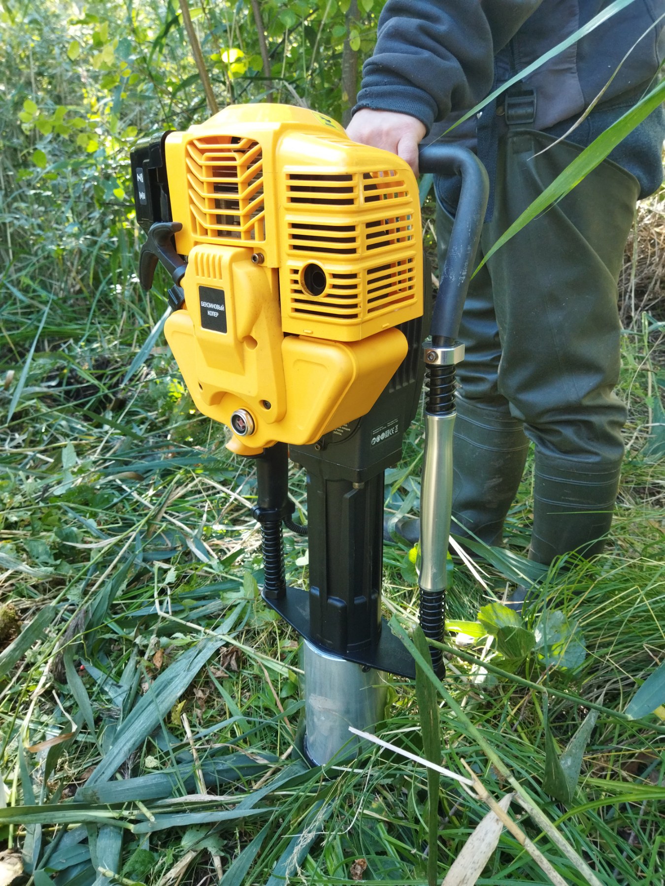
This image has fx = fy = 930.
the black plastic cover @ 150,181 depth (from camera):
91.9 cm
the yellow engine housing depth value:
78.4 cm
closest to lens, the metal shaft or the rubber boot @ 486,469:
the metal shaft
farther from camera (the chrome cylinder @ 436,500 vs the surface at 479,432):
the surface at 479,432
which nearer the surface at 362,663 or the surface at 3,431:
the surface at 362,663
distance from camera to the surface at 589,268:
112.3 cm
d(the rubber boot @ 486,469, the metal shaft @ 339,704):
52.2 cm
